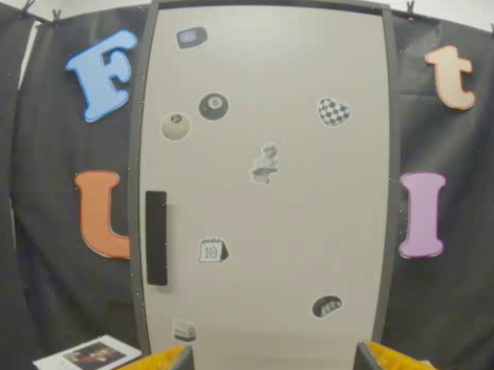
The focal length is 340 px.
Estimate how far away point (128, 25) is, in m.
0.944
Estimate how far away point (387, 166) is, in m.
0.437
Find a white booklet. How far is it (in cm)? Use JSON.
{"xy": [86, 361], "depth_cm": 66.3}
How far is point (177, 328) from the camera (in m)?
0.460
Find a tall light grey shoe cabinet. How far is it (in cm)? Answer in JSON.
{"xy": [266, 202], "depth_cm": 44.2}
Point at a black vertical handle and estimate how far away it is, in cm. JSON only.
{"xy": [156, 238], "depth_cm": 44.2}
